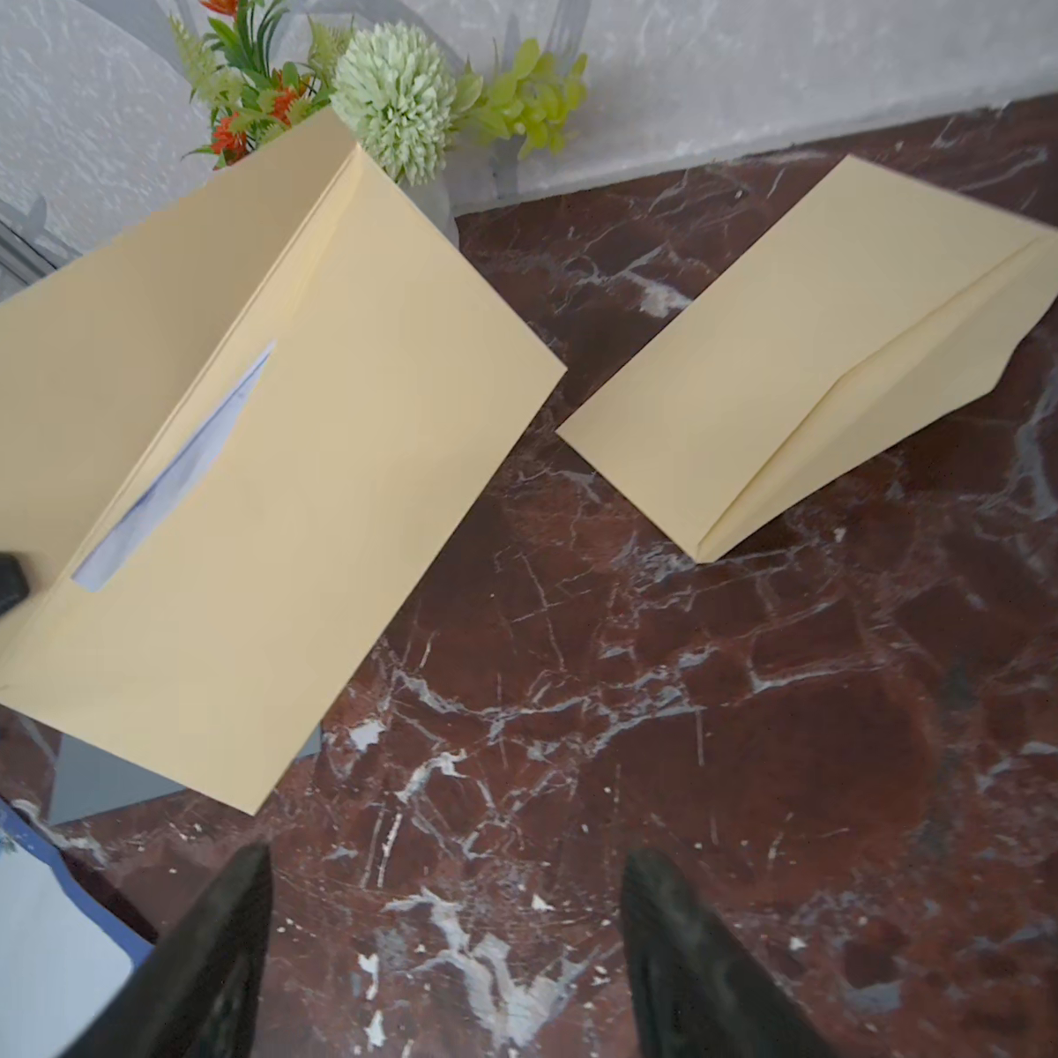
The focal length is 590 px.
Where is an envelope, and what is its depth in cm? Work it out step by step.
Position in the image: (863, 324)
Opposite edges: (653, 522), (989, 206)
Size in the image = √((989 - 653)² + (522 - 206)²) = 461 px
Physical size ≈ 22.2 cm
Distance from the camera = focal length × physical size / size in the image = 590 × 22.2 / 461 = 28.4 cm
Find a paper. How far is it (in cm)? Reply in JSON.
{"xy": [5, 957], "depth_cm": 37.0}
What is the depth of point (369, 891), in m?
0.296
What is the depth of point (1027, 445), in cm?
25.3
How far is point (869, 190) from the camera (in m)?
0.326
